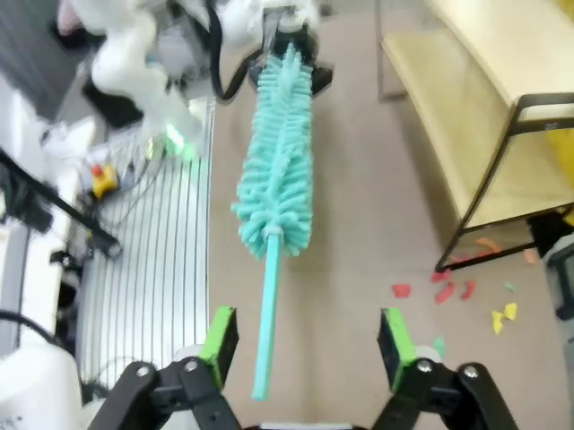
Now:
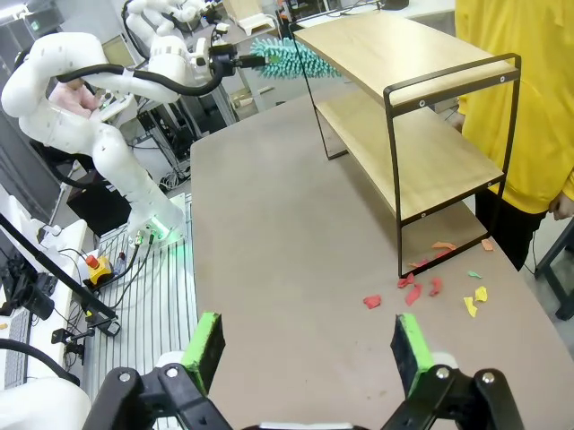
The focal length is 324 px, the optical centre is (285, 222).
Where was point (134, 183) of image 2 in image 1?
[151, 89]
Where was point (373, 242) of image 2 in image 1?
[415, 219]
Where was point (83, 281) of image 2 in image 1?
[87, 194]
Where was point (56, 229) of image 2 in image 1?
[63, 132]
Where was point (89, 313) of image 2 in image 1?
[89, 232]
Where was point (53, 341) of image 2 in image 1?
[50, 261]
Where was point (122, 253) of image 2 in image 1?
[131, 165]
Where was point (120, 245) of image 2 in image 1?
[130, 155]
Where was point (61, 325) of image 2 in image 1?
[59, 247]
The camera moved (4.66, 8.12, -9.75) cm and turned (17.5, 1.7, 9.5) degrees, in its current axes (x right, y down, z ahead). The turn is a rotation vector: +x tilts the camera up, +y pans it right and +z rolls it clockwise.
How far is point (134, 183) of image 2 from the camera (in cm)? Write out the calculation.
In image 1: (151, 89)
Lens distortion: too large to triangulate
Estimated depth ≈ 89.0 cm
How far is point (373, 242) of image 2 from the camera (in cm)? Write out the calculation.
In image 1: (415, 219)
Lens distortion: too large to triangulate
Estimated depth ≈ 62.2 cm
